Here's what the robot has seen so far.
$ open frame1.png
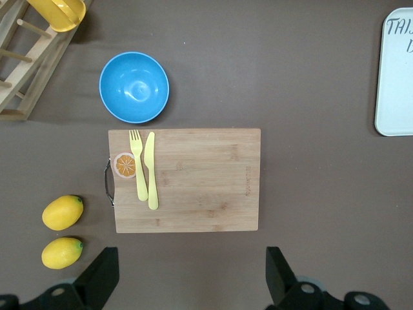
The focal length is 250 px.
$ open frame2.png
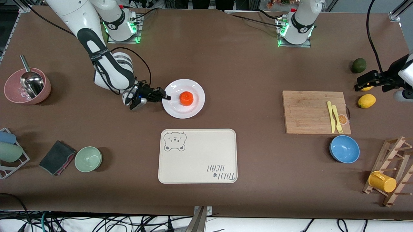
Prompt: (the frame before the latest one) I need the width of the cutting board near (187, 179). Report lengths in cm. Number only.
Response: 32.3

